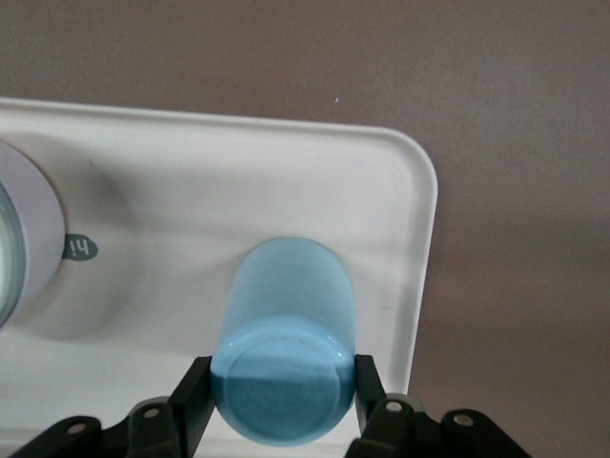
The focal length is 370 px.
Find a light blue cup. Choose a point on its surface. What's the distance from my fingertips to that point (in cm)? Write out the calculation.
Where the fingertips would meet: pixel (284, 372), depth: about 16.4 cm
Light blue cup: pixel (282, 362), depth: about 13.5 cm
Forward = object depth - fingertip depth = 13.5 - 16.4 = -2.9 cm
Right of the fingertips: about 0.1 cm
Down from the fingertips: about -1.5 cm
Total distance = sqrt(forward^2 + right^2 + down^2) = sqrt((-2.9)^2 + 0.1^2 + (-1.5)^2) = 3.3 cm
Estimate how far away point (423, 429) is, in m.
0.11
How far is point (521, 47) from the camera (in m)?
0.19
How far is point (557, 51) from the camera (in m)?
0.19
